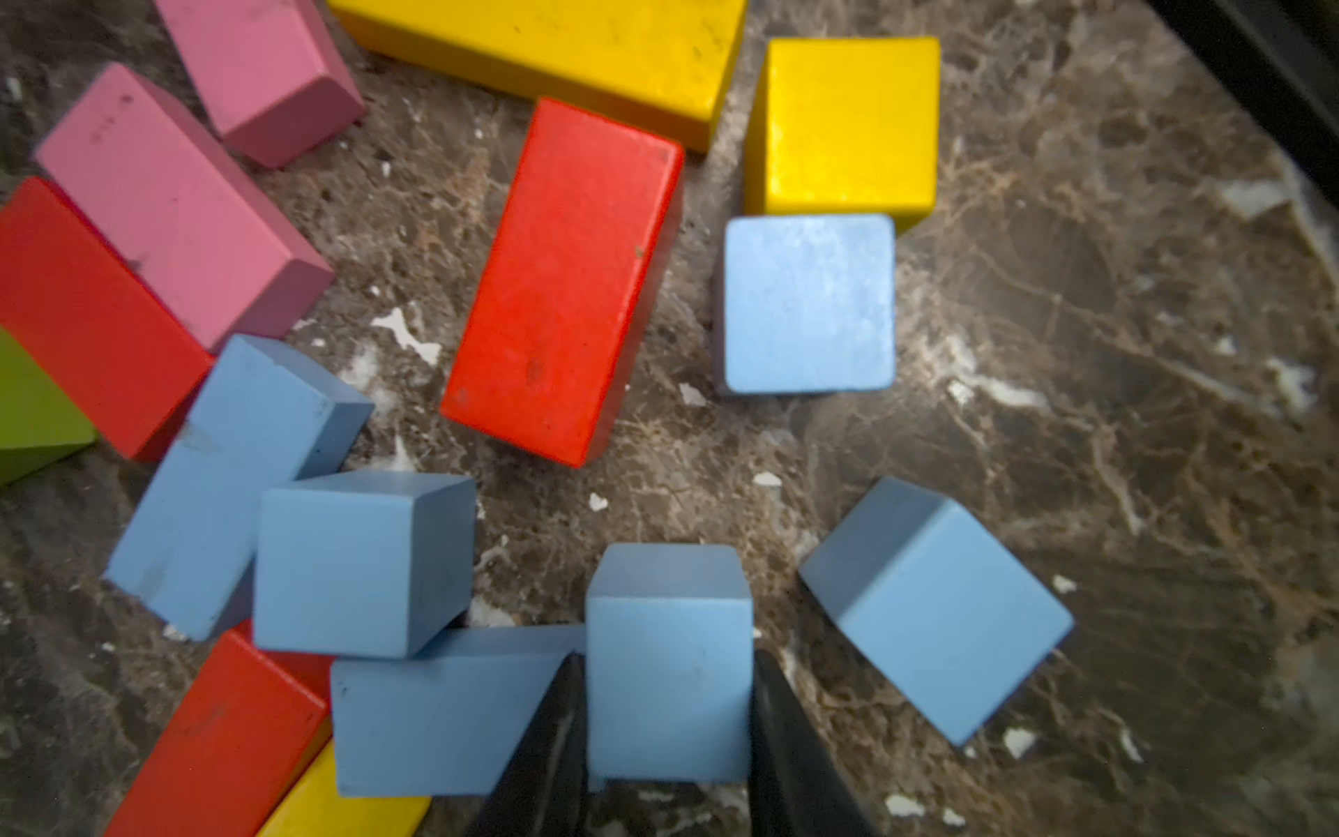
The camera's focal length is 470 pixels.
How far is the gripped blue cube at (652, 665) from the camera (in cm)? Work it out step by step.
Physical span ~ 2.9 cm
Opposite edges: (585, 667), (753, 664)
Span in the image = sqrt((753 - 585)**2 + (667 - 664)**2) = 168 px
Distance = focal length * physical span / span in the image = 470 * 2.9 / 168 = 8.1 cm
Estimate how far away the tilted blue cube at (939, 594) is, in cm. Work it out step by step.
Physical span ~ 3.0 cm
Opposite edges: (872, 663), (994, 538)
Span in the image = sqrt((994 - 872)**2 + (663 - 538)**2) = 175 px
Distance = focal length * physical span / span in the image = 470 * 3.0 / 175 = 8.1 cm
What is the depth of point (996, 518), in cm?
11.1
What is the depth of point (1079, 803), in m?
0.110
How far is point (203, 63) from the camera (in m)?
0.104
